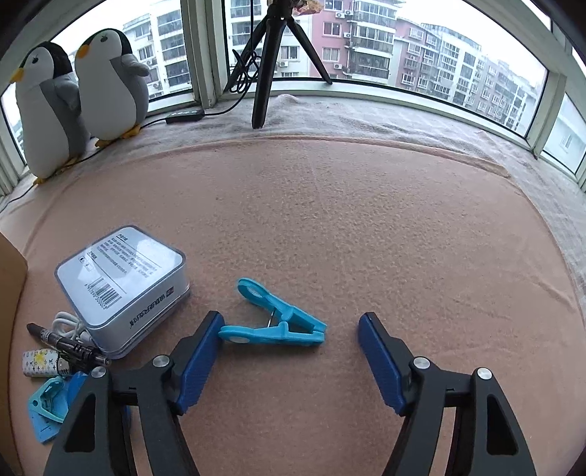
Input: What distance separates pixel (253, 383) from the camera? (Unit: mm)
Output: About 99 millimetres.
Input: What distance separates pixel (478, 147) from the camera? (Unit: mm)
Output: About 301 millimetres.
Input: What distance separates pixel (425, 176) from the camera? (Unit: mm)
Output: About 213 millimetres.
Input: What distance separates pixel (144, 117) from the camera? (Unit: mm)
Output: About 311 millimetres.
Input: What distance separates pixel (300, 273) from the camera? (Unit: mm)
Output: About 141 millimetres.
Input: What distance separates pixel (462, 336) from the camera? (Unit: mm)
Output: About 110 millimetres.
